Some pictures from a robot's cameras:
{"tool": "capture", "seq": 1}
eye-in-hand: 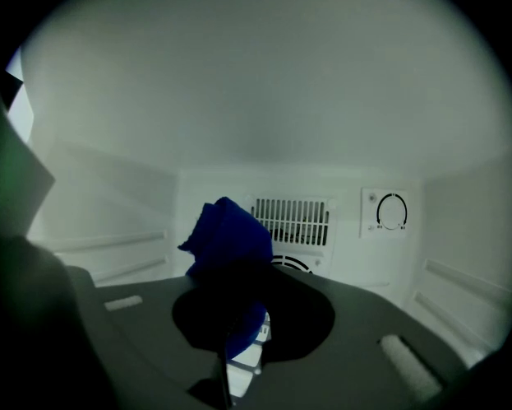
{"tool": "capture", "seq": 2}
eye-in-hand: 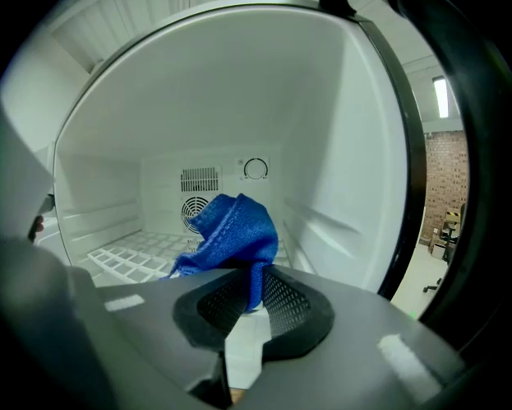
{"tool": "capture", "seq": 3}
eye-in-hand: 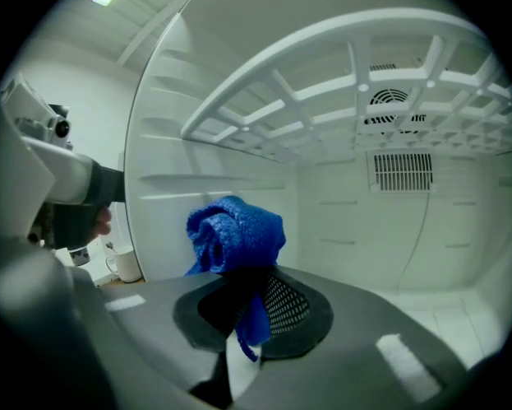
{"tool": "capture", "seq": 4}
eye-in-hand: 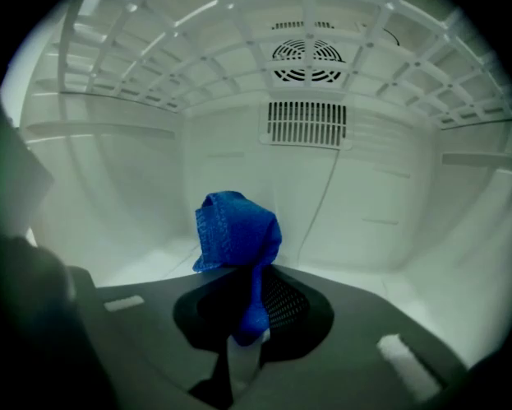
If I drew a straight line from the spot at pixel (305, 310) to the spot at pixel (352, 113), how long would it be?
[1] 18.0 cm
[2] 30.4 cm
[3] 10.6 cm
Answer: 1
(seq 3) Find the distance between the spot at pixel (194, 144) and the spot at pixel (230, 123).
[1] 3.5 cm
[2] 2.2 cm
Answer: 1
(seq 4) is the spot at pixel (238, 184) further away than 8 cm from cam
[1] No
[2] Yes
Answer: 2
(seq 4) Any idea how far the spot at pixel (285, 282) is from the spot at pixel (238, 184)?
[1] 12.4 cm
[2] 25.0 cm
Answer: 1
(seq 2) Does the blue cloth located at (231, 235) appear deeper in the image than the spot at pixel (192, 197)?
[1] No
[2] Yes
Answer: 1
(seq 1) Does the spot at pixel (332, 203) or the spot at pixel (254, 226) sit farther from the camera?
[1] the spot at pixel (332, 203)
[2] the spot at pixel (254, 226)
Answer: 1
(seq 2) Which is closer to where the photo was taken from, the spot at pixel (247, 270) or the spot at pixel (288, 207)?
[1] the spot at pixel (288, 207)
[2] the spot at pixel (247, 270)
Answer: 2
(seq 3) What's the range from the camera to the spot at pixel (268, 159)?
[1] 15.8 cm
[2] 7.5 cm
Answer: 1
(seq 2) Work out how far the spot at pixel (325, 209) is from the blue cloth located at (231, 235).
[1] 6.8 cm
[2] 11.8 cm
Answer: 1
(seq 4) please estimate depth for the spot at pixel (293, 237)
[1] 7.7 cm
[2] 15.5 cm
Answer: 2
